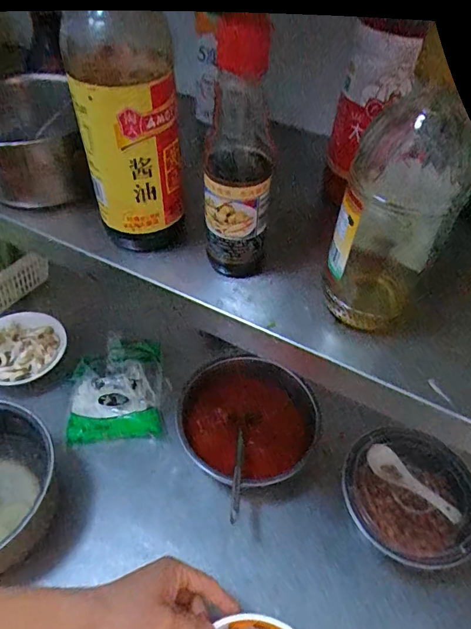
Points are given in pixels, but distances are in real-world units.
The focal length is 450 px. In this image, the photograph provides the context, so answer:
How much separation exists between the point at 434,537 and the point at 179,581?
12.08 inches

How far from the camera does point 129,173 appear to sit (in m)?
0.310

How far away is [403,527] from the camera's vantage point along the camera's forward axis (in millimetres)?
553

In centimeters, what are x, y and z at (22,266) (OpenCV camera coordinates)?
(-35.3, -8.0, 74.6)

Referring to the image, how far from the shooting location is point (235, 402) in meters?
0.679

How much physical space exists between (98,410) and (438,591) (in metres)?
0.508

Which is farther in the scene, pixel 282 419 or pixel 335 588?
pixel 282 419

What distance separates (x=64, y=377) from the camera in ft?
2.323

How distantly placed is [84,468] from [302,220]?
488 mm

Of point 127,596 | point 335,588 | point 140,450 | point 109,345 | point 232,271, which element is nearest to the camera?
point 232,271

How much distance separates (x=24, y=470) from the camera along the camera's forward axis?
0.604m

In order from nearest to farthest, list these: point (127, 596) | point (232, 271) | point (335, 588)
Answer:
point (232, 271), point (127, 596), point (335, 588)

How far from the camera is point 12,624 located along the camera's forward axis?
0.365 metres

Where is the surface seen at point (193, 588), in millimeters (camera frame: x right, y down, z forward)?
(-42, 274, 451)

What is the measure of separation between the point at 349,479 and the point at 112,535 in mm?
312

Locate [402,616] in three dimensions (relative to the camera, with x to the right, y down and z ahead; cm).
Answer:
(19.6, 35.4, 52.9)

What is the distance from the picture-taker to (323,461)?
2.036 feet

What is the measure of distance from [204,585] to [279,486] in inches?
7.23

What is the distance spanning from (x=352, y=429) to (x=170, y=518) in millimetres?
275

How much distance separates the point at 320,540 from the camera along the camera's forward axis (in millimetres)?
587

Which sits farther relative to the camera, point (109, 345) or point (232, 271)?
point (109, 345)

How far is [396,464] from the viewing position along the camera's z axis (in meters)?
0.603

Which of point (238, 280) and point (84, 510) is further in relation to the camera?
point (84, 510)
